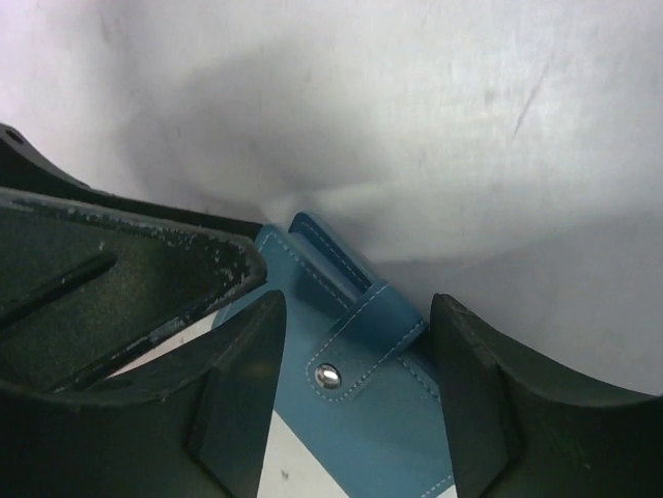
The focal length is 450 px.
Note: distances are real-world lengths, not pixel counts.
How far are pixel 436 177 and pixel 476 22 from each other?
0.044 m

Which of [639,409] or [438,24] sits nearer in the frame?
[639,409]

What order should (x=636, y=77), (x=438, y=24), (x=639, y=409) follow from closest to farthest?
(x=639, y=409)
(x=636, y=77)
(x=438, y=24)

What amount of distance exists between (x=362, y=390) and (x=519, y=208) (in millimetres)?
79

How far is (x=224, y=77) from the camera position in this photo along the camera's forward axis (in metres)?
0.177

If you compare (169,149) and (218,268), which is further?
(169,149)

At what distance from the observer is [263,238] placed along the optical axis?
159 mm

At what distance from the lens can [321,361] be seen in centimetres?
15.6

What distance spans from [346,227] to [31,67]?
8.35 inches

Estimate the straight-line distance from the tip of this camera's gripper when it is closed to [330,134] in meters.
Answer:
0.059

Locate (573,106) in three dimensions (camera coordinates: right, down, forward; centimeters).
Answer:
(6.2, -3.7, 11.1)

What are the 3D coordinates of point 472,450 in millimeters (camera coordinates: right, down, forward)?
(30, 43, 94)

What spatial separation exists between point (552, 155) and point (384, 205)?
55 millimetres

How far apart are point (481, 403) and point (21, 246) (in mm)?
109

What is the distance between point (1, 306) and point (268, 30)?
0.382ft

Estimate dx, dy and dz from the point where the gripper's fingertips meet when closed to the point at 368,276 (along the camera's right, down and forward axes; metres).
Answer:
(0.004, -0.009, 0.001)

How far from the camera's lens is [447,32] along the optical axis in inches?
4.90

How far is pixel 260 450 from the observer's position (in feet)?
0.380

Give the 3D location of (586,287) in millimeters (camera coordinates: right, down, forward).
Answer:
(72, 11, 120)

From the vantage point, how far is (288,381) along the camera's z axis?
166 mm

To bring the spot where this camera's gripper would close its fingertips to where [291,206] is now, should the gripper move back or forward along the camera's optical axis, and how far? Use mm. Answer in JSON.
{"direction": "forward", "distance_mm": 25}

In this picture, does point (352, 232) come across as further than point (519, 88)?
Yes

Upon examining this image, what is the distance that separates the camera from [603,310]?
11.9cm

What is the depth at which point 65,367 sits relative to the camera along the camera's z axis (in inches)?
4.39

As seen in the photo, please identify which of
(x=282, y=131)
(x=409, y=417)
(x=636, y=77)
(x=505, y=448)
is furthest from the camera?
(x=282, y=131)

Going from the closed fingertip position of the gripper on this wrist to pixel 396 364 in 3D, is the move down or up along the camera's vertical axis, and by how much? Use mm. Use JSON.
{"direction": "down", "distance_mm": 19}

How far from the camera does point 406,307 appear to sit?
14.1cm
